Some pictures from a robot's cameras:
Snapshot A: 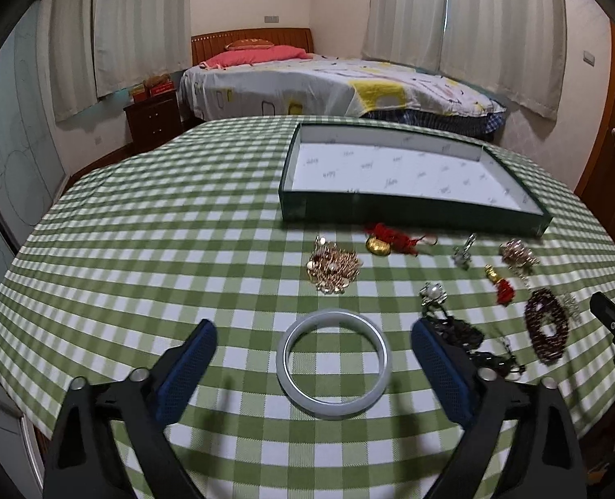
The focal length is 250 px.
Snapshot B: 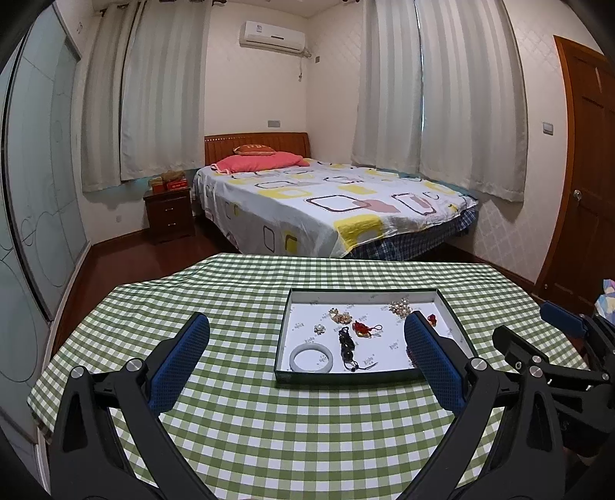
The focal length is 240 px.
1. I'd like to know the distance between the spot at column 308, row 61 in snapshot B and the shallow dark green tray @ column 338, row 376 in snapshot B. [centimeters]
352.2
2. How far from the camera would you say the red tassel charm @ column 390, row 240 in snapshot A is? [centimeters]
21.0
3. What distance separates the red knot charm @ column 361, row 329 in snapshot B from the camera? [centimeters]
41.0
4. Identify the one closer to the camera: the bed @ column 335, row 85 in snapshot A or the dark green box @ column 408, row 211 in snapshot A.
dark green box
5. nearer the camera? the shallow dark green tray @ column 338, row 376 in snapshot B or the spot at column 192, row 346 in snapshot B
spot at column 192, row 346 in snapshot B
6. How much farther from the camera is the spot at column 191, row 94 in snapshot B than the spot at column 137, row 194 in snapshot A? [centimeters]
153.2
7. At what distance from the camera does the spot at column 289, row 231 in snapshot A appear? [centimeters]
23.0
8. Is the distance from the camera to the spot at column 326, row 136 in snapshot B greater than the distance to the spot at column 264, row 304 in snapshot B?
yes
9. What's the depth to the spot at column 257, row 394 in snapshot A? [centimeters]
12.9
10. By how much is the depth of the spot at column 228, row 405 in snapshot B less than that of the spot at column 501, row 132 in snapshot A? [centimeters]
96.9
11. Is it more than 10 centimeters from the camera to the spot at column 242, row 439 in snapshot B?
yes
